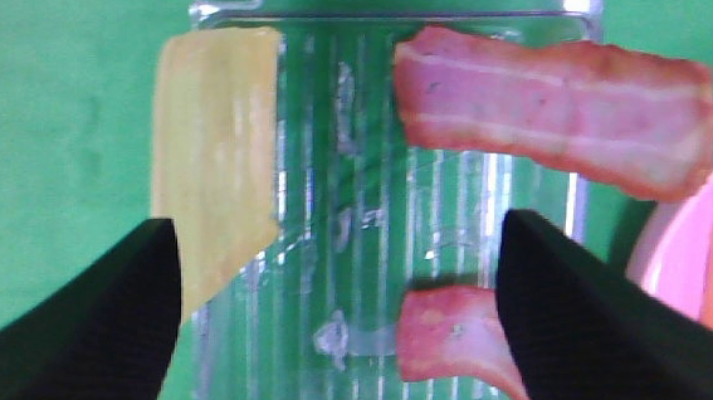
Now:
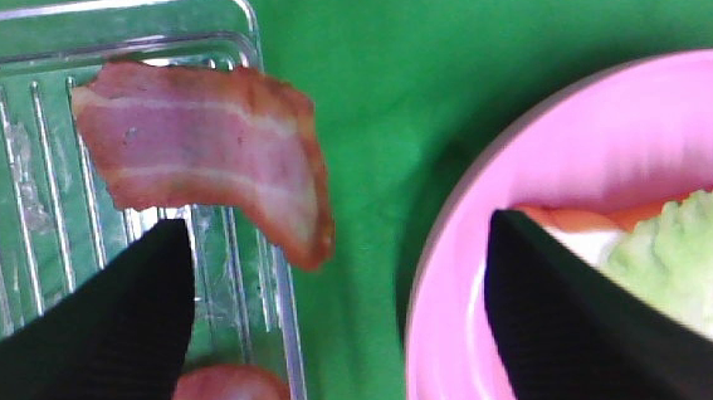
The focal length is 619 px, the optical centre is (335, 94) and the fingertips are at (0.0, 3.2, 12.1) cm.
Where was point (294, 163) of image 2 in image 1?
[664, 121]
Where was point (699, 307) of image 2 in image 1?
out of view
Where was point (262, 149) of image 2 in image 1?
[602, 109]
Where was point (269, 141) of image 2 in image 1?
[621, 103]
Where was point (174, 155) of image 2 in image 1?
[462, 108]
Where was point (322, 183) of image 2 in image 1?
[711, 136]
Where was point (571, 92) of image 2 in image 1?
out of view
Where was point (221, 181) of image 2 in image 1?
[507, 135]
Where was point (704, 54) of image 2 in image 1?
out of view
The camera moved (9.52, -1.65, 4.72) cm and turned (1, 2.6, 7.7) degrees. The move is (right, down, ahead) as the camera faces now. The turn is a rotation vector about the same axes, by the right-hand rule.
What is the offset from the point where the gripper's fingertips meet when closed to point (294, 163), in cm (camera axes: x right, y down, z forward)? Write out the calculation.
Match in image 1: (664, 121)
Lens distortion: small
With the camera's turn undone = (664, 121) rotated by (-1, -2.6, -7.7) degrees = (630, 90)
Disparity in x = 630 − 294 = 336 px
Pixels from centre = 630 − 335 = 295 px
Depth = (focal length × move right − pixels from centre × move ahead) ÷ disparity = (619 × 9.52 − 295 × 4.72) ÷ 336 = (5892.88 − 1392.4) ÷ 336 = 4500.48 ÷ 336 = 13.4 cm
Right of the camera = (x − centre x) × depth ÷ focal length = (294 − 335) × 13.4 ÷ 619 = -0.9 cm
Down from the camera = (y − centre y) × depth ÷ focal length = (163 − 94) × 13.4 ÷ 619 = 1.5 cm
From the fingertips = (right, down, depth) − fingertips = (-0.9, 1.5, 13.4) − (0.0, 3.2, 12.1) = (-0.9, -1.7, 1.3) cm
Would the fingertips close on that exact spot? no
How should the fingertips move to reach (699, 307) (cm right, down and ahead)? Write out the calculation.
Match in image 1: out of view, so can't triangulate
Depth by eye ≈ 22.1 cm
Right of the camera = (x − centre x) × depth ÷ focal length = (699 − 335) × 22.1 ÷ 619 = 13.0 cm
Down from the camera = (y − centre y) × depth ÷ focal length = (307 − 94) × 22.1 ÷ 619 = 7.6 cm
From the fingertips = (right, down, depth) − fingertips = (13.0, 7.6, 22.1) − (0.0, 3.2, 12.1) = (13.0, 4.4, 10.0) cm
Would the fingertips close on that exact spot? no
